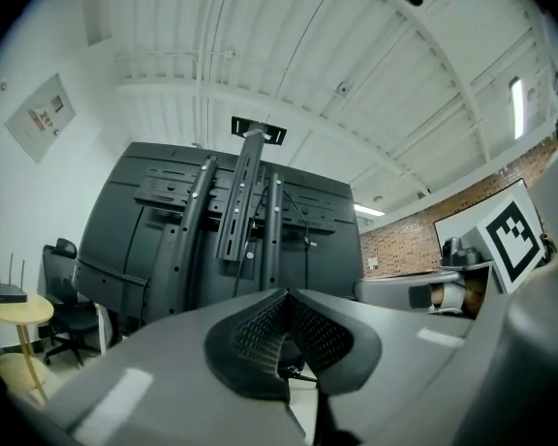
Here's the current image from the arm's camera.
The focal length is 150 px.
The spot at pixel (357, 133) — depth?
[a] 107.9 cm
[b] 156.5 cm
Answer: b
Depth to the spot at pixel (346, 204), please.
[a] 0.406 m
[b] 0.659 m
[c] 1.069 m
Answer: b
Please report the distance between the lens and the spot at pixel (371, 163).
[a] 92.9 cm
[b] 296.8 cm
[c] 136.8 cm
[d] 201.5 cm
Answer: d
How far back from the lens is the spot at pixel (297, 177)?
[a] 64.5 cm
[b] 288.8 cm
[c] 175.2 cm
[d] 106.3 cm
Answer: a
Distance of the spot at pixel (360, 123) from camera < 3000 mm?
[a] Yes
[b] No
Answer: a
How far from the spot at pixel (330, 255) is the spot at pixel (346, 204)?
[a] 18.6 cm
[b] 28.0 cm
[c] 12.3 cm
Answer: b
